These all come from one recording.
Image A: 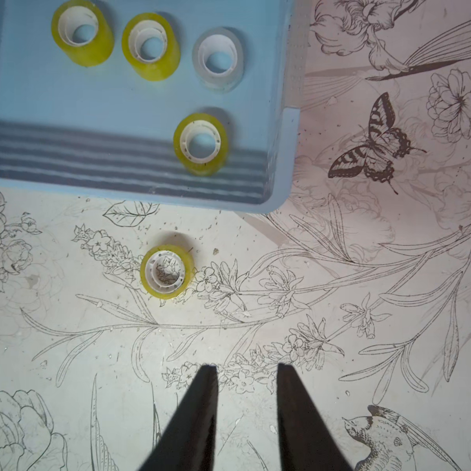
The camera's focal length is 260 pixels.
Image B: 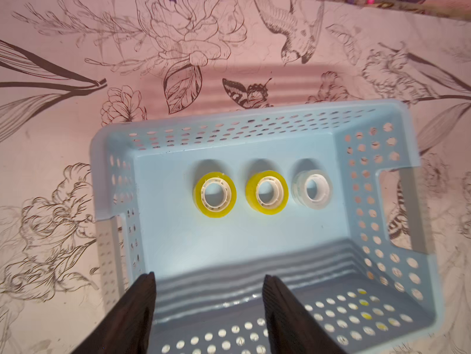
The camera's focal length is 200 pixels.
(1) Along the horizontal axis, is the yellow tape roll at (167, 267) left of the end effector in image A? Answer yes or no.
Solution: Yes.
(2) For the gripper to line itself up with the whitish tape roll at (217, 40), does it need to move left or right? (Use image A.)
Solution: Left.
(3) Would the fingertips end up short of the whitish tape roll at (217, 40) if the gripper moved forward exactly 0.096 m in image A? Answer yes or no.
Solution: Yes.
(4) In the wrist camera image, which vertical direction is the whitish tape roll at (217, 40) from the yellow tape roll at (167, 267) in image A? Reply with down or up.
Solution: Up.
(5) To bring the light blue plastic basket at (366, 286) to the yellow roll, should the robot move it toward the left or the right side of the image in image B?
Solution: Left.
